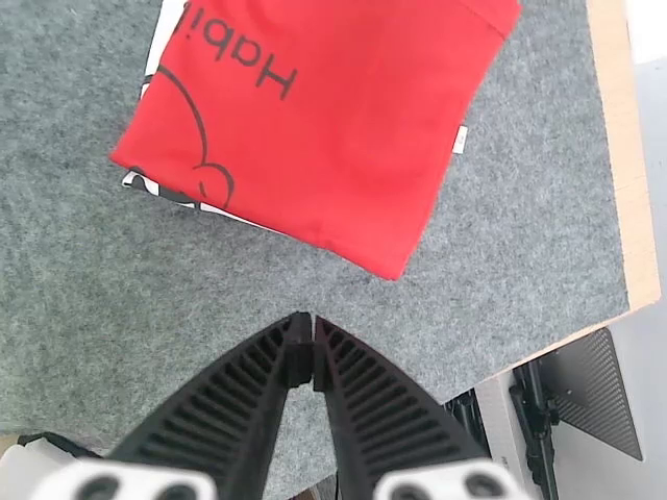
What distance separates the folded red shirt at [313, 116] from the camera?
A: 4.8 inches B: 9.2 inches
=> B
Which is at a greater distance from the camera, the spot at [582, 275] or the spot at [123, 105]?
A: the spot at [582, 275] B: the spot at [123, 105]
=> A
What's the distance from my viewpoint to the spot at [507, 26]?
A: 15.7 inches B: 42.3 inches C: 9.6 inches D: 25.8 inches
=> C
Okay, the spot at [283, 246] versus the spot at [514, 185]: which one's closer to the camera?
A: the spot at [283, 246] B: the spot at [514, 185]
=> A
Checking: how far is the spot at [617, 149] from my camera right now?
A: 14.6 inches B: 31.5 inches
=> A
Could you estimate how far the spot at [224, 29] is from the camera?
A: 5.1 inches B: 8.9 inches
=> B
How far do you reckon the folded red shirt at [313, 116] is from the spot at [283, 246]?
A: 1.6 inches B: 3.5 inches
=> B
